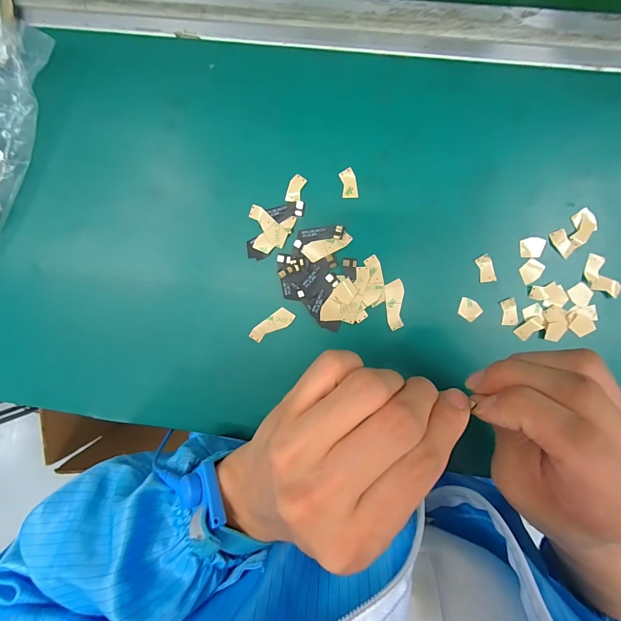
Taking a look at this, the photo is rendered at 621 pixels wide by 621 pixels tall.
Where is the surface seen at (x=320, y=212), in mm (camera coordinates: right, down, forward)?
(7, -74, 243)

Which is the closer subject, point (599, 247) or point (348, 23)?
point (348, 23)

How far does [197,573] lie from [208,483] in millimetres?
46

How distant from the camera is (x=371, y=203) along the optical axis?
9.47 inches

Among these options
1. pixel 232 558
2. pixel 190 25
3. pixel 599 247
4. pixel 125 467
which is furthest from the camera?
pixel 599 247

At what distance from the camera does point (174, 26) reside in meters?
0.24

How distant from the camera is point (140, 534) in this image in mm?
175

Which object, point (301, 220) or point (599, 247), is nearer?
point (301, 220)

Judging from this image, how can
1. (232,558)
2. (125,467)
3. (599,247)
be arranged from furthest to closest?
(599,247) > (125,467) > (232,558)

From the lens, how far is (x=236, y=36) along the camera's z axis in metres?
0.24

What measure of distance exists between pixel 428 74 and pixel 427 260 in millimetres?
132

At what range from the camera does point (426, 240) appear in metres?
0.24

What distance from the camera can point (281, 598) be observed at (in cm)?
15.0

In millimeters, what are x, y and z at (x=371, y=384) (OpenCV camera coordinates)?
(23, 28, 123)

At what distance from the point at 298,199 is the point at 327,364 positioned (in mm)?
154

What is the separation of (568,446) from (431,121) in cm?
22.3

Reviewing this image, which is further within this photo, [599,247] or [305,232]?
[599,247]

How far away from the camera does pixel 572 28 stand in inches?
8.74

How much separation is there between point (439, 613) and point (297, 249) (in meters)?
0.23

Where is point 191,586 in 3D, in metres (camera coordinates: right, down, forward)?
(-0.061, 0.141, 0.166)

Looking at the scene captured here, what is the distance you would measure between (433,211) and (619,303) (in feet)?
1.65

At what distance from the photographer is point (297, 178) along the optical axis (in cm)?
24.1

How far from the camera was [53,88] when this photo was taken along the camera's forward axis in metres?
0.24
